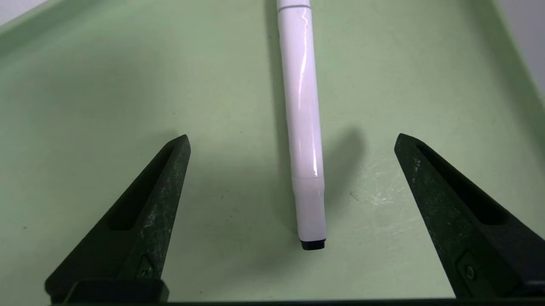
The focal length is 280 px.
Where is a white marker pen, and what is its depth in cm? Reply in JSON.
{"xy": [302, 118], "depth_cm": 13.1}
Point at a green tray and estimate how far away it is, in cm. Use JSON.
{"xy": [85, 106], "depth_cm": 13.5}
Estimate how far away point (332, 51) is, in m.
0.143
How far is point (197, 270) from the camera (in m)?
0.143
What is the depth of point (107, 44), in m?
0.135
